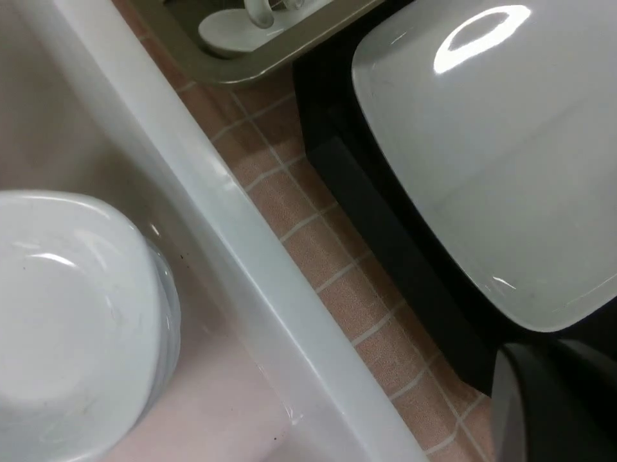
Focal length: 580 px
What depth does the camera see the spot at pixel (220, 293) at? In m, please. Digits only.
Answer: 0.337
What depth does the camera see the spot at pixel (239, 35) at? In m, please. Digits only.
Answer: 0.347
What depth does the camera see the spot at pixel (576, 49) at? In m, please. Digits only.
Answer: 0.415
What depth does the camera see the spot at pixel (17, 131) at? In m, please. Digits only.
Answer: 0.361
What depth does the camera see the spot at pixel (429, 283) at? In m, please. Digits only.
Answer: 0.367
